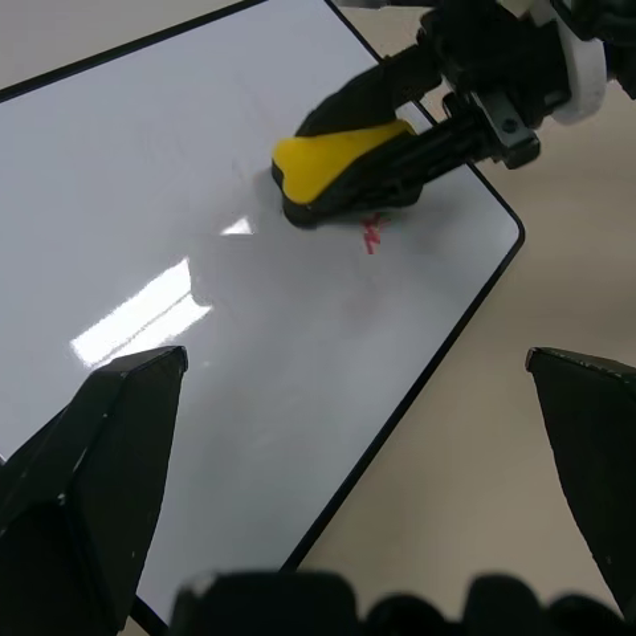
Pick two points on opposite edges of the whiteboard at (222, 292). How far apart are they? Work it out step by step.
True size ≈ 19.1 cm
Endpoints: (25, 92), (371, 443)
Size in pixels = √((371 - 25)² + (443 - 92)²) = 493 px
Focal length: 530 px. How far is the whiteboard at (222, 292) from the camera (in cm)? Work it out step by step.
Depth = focal length · true size / size in pixels = 530 · 19.1 / 493 = 20.5 cm
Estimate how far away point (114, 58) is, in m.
0.221
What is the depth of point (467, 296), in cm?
26.8
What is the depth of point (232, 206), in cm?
22.1
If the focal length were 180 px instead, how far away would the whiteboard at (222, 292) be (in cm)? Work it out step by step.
Depth = focal length · true size / size in pixels = 180 · 19.1 / 493 = 7.0 cm
